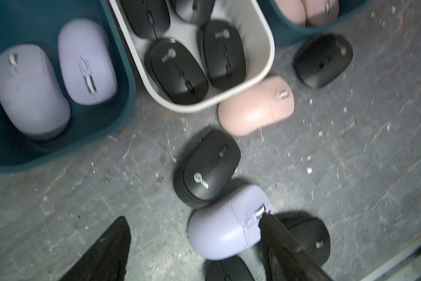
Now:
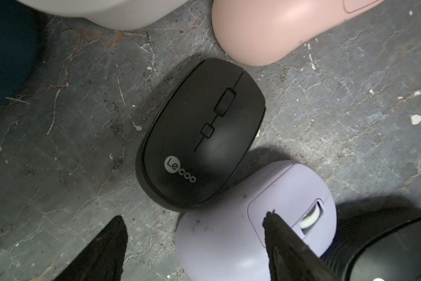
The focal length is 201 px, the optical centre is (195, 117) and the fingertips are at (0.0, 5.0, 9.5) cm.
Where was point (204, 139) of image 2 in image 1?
[213, 167]
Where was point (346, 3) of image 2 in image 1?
[273, 116]
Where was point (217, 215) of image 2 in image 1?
[216, 208]
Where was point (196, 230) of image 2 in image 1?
[204, 217]
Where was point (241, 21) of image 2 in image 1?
[232, 116]
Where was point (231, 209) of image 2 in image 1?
[223, 205]
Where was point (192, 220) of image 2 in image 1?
[202, 211]
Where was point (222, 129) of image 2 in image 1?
[221, 163]
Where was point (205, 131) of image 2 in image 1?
[214, 162]
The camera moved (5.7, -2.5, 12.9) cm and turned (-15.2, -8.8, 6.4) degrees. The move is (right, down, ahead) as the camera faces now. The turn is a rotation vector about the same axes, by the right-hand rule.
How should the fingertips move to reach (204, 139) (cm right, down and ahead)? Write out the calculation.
Match in image 1: (213, 167)
Lens distortion: small
With the camera's turn undone = (213, 167) rotated by (15.2, 8.8, -6.4) degrees = (246, 109)
Parallax in x = 246 - 204 = 42 px
Pixels from centre = 246 - 195 = 51 px
Depth = (focal length × move right - pixels from centre × move ahead) / parallax = (201 × 5.7 - 51 × 12.9) / 42 = (1145.7 - 657.9) / 42 = 487.8 / 42 = 11.6 cm
Right of the camera = (x - centre x) × depth / focal length = (204 - 195) × 11.6 / 201 = 0.5 cm
Down from the camera = (y - centre y) × depth / focal length = (139 - 117) × 11.6 / 201 = 1.3 cm
Offset = (right, down, depth) - fingertips = (0.5, 1.3, 11.6) - (0.0, 5.0, 9.5) = (0.5, -3.7, 2.1) cm
Between the fingers? no
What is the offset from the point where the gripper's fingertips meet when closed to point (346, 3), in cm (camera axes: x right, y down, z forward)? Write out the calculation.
Match in image 1: (273, 116)
Lens distortion: small, but non-square pixels can throw off triangulation
Estimated depth ≈ 10.6 cm
Right of the camera ≈ 8.0 cm
Down from the camera ≈ -5.6 cm
Offset = (right, down, depth) - fingertips = (8.0, -5.6, 10.6) - (0.0, 5.0, 9.5) = (8.0, -10.6, 1.1) cm
Between the fingers? no
